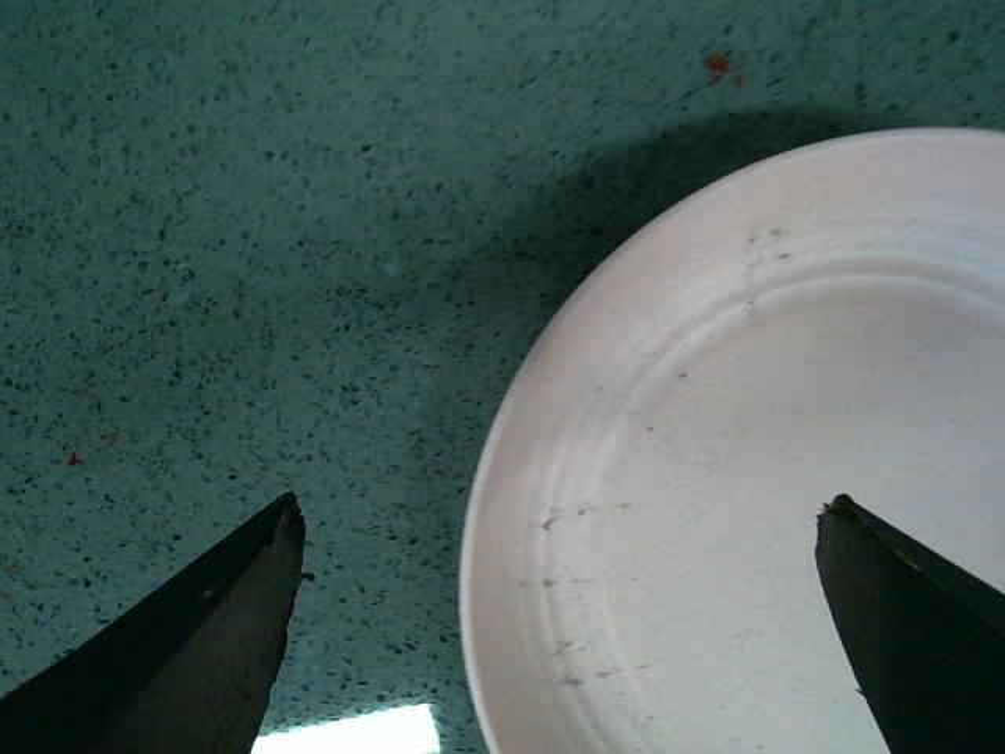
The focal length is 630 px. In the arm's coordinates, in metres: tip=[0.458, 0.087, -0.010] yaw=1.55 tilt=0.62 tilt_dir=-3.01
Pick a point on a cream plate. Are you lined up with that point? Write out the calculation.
Cream plate: pixel (787, 346)
Where the gripper would land if it went straight down: (557, 486)
Offset right in the picture ≈ 0.066 m
Offset up in the picture ≈ 0.041 m
Picture right, in the arm's axes = (cos(yaw), sin(yaw)) = (cos(1.55), sin(1.55)) = (0.021, 1.000)
Picture up, in the arm's axes = (-sin(yaw), cos(yaw)) = (-1.000, 0.021)
Move = offset right * picture right + offset up * picture up = 0.066 * (0.021, 1.000) + 0.041 * (-1.000, 0.021) = (-0.040, 0.067) m
Goal = tip + move = (0.458, 0.087) + (-0.040, 0.067) = (0.418, 0.154) m
Distance to move = sqrt((-0.040)^2 + 0.067^2) = 0.078 m
Lined up (within 0.02 m)? 0.078 >= 0.02, so no
